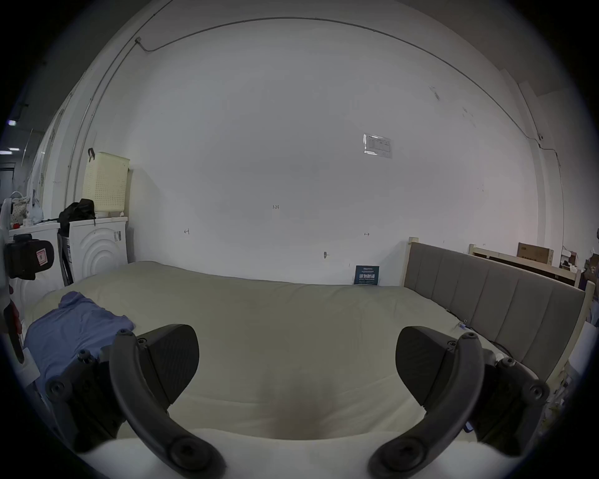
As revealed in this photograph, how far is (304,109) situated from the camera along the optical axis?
1021 millimetres

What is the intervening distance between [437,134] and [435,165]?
1.051ft

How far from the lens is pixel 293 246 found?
1126 mm

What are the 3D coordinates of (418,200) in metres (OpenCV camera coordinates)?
(0.889, -0.297, 1.111)

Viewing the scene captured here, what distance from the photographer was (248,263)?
3.699 feet

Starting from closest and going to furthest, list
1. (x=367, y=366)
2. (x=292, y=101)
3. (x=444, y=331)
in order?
(x=367, y=366)
(x=444, y=331)
(x=292, y=101)

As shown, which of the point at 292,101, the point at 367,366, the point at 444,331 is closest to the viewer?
the point at 367,366

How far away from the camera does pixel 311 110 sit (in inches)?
40.26

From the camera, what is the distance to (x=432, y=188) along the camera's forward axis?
3.616 ft

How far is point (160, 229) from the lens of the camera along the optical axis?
3.568 ft

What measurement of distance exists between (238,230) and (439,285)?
122.1 cm

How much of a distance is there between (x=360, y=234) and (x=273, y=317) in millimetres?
780

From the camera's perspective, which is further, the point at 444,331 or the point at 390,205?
the point at 390,205

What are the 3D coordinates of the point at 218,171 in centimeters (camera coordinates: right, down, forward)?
(-54.4, -45.9, 105.4)

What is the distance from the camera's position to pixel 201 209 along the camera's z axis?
3.546 feet

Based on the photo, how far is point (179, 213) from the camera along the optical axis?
1079mm

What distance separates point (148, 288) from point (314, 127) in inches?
54.46

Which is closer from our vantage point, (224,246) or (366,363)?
(366,363)

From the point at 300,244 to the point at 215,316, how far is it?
682mm

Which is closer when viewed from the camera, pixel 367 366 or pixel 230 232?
pixel 367 366

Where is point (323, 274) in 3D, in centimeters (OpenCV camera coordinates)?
(15.8, 23.0, 115.0)

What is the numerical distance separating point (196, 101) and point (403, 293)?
202.9cm

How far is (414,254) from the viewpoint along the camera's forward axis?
3.292 ft
